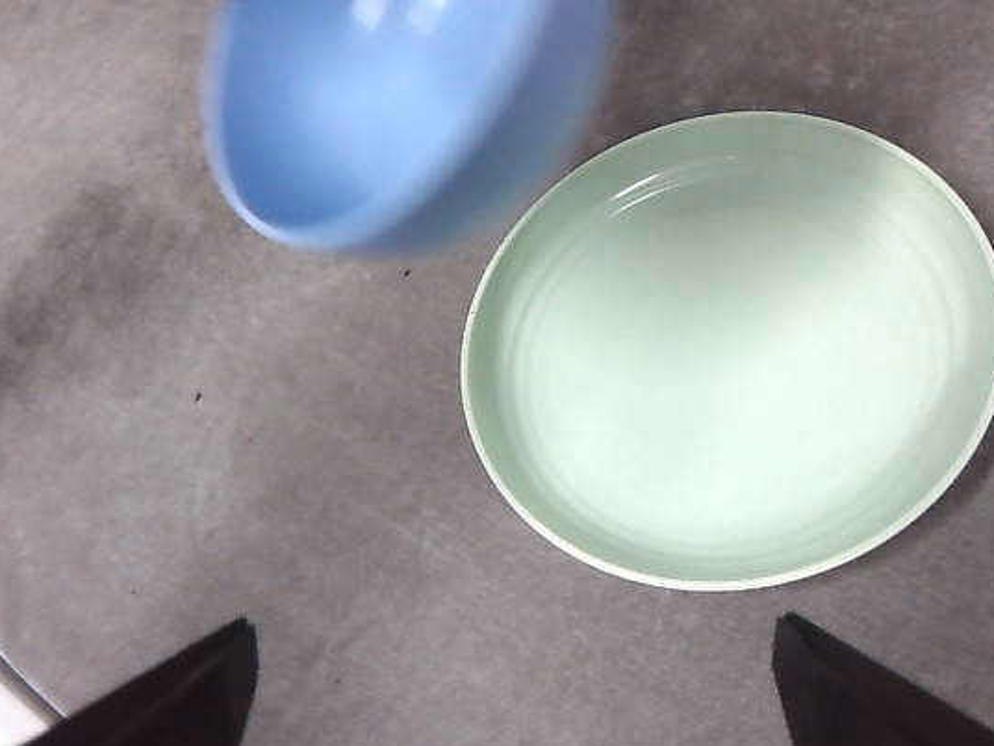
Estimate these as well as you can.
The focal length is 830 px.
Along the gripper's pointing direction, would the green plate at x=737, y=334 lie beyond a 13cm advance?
Yep.
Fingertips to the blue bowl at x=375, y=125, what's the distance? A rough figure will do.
Approx. 25cm.
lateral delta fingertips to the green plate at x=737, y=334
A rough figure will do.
9cm right.
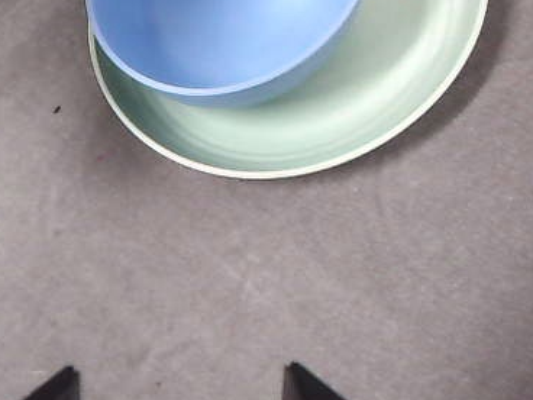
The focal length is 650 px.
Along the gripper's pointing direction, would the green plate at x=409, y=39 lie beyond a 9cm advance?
Yep.
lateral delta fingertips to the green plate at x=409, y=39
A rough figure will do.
11cm right.
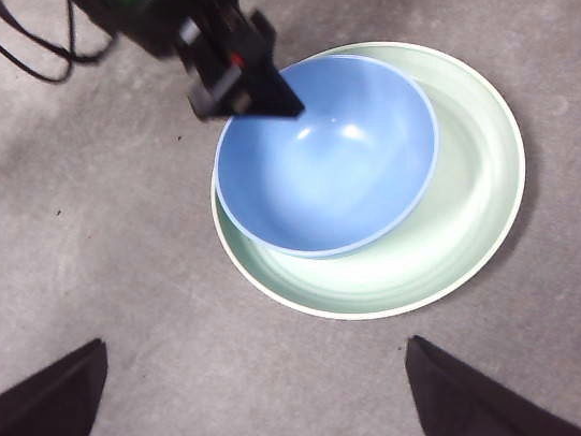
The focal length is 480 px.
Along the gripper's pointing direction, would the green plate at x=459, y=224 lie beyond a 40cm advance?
Nope.
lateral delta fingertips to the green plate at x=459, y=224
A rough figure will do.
13cm right.
